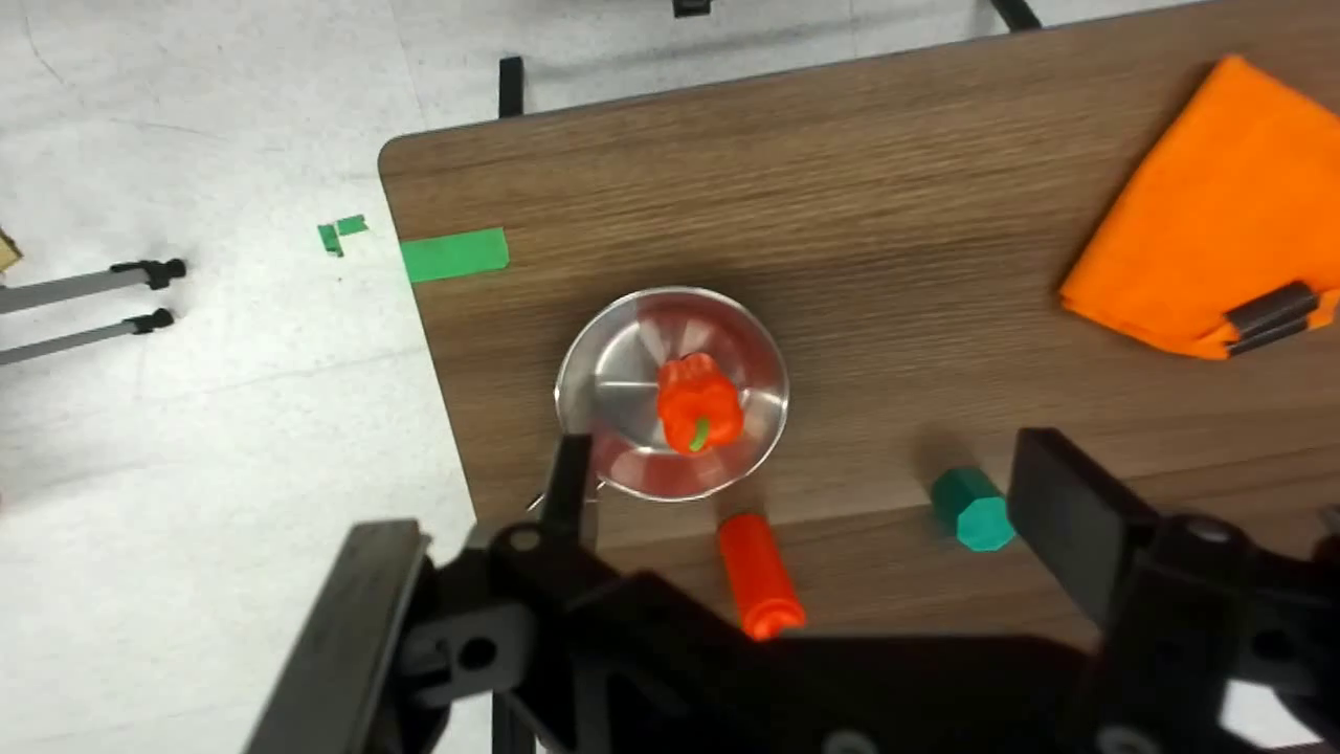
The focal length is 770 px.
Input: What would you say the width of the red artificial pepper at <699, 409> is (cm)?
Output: 4.5
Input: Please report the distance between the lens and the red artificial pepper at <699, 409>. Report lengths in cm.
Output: 42.0
